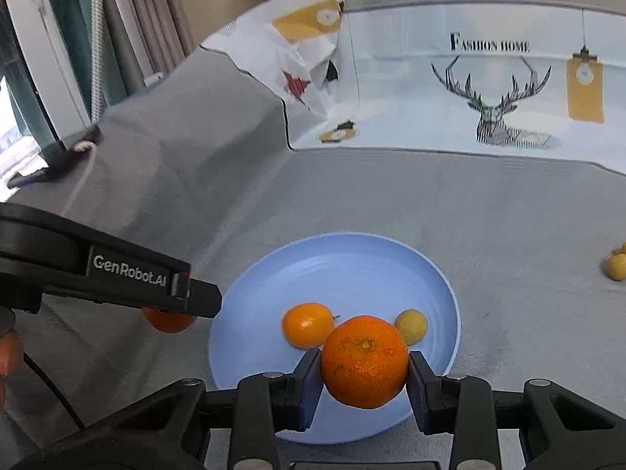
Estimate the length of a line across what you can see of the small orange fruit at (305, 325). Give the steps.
Real size: about 4.0 cm
Edge pixels: (283, 332), (334, 318)
Size in the image = sqrt((334 - 283)^2 + (332 - 318)^2) = 53 px
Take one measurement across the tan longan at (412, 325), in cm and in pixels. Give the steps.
Real size: about 2.6 cm
Edge pixels: (403, 310), (421, 340)
Size in the image = sqrt((421 - 403)^2 + (340 - 310)^2) = 35 px
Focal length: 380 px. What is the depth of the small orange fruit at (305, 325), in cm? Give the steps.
Distance = focal length * real size / size in the image = 380 * 4.0 / 53 = 28.7 cm
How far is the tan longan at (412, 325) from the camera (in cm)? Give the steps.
Distance = focal length * real size / size in the image = 380 * 2.6 / 35 = 28.2 cm
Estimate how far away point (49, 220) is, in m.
0.08
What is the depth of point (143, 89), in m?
0.40
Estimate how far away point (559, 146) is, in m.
0.44
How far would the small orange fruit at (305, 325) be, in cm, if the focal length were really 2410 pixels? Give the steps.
Distance = focal length * real size / size in the image = 2410 * 4.0 / 53 = 181.9 cm
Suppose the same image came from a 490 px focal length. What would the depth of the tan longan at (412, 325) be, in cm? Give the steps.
Distance = focal length * real size / size in the image = 490 * 2.6 / 35 = 36.4 cm
